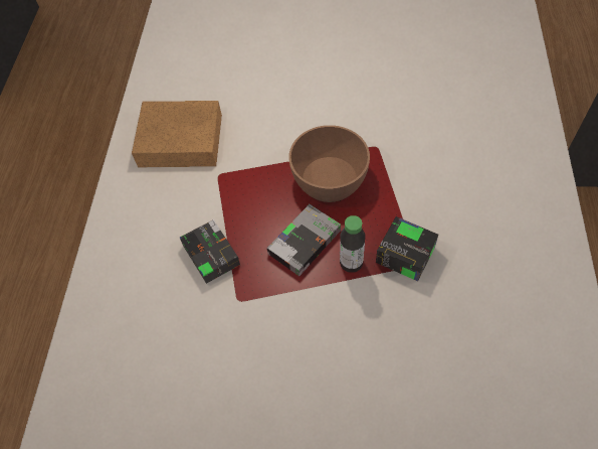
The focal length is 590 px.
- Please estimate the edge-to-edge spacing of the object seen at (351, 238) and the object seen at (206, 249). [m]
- 0.192 m
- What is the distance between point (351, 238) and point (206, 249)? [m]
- 0.286 m
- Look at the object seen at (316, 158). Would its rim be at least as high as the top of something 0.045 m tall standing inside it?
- Yes
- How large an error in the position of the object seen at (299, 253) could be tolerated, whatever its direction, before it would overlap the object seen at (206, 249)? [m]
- 0.057 m
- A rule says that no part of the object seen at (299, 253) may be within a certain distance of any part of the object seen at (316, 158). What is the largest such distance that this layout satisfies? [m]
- 0.017 m
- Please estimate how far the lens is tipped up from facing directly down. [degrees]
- 33°
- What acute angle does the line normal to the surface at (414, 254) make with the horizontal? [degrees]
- 90°
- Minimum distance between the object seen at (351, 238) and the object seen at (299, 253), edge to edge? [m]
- 0.037 m
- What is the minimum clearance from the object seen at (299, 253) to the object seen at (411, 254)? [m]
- 0.093 m
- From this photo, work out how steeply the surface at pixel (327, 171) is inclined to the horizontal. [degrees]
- 0°
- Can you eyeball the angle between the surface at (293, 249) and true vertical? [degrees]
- 90°
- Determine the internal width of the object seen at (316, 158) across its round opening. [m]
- 0.153 m
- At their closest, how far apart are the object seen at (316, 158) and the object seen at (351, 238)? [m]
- 0.101 m
